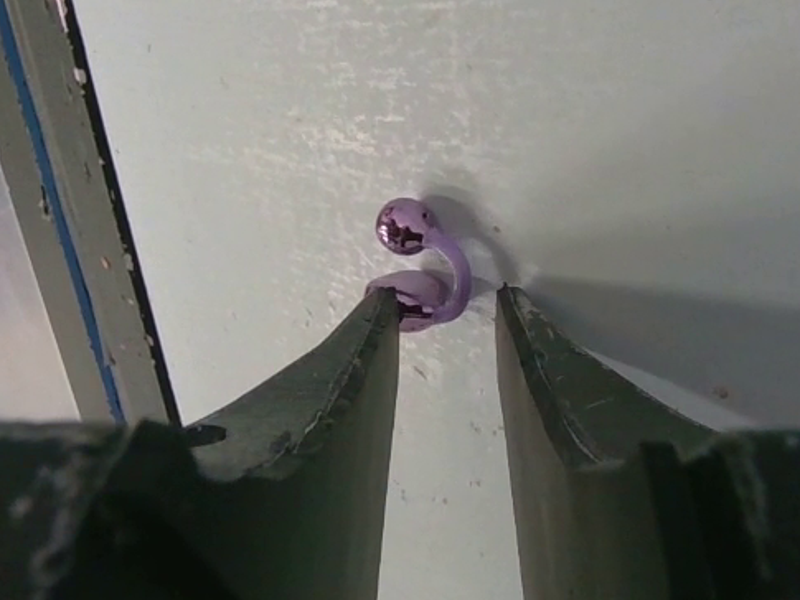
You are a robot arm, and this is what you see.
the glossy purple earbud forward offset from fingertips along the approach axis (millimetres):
7
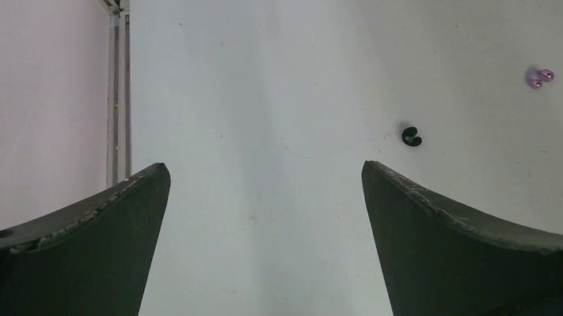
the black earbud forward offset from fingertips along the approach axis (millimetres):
192
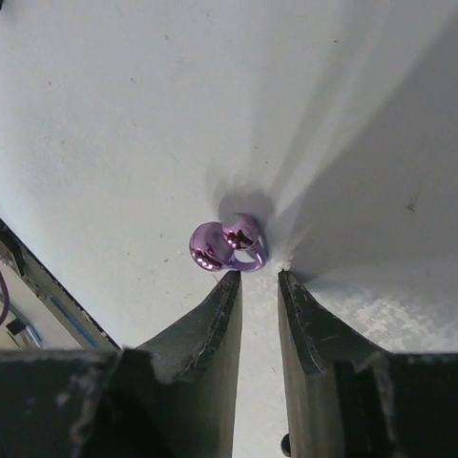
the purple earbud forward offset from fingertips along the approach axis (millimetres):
12
